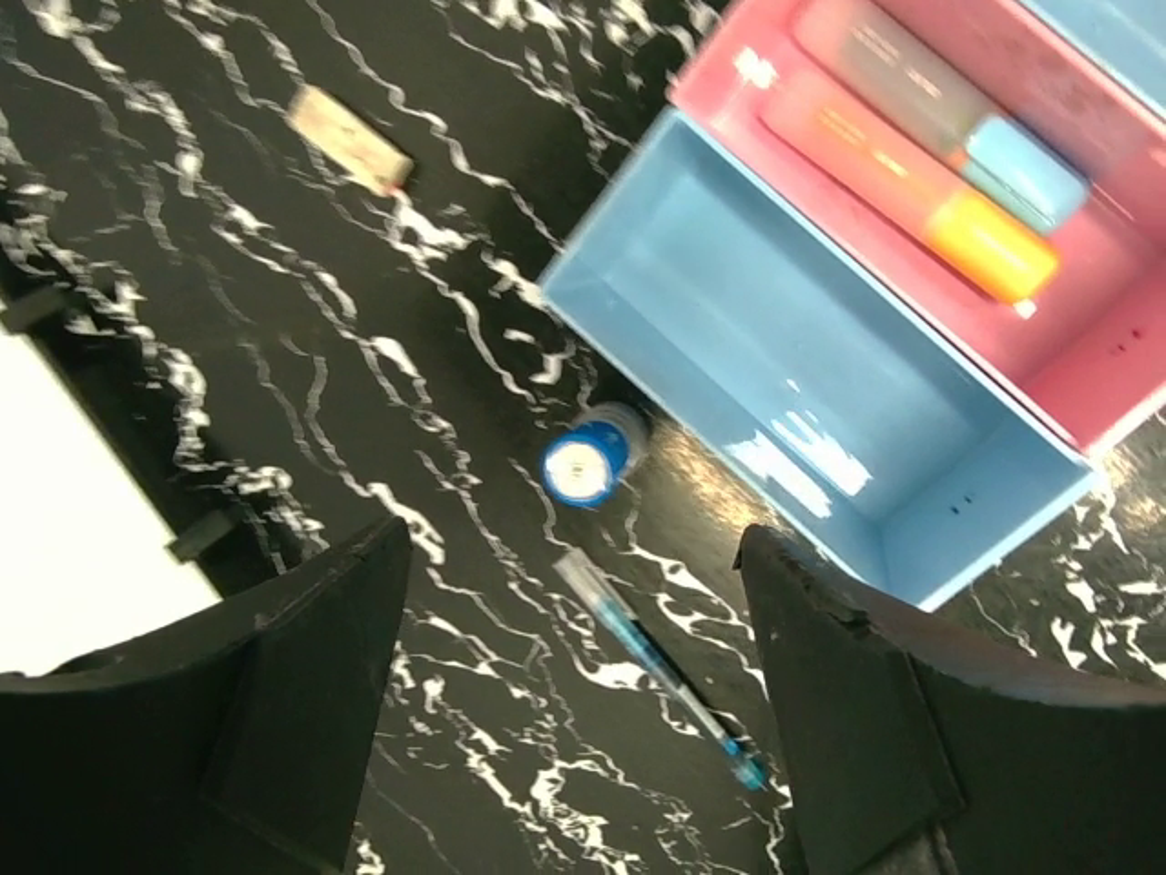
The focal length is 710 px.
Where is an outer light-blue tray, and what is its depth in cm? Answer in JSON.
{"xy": [695, 277], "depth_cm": 29.3}
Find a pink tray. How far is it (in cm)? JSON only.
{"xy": [1083, 360], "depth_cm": 24.7}
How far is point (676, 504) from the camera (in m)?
0.32
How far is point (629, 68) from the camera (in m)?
0.28
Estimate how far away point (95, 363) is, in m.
0.39
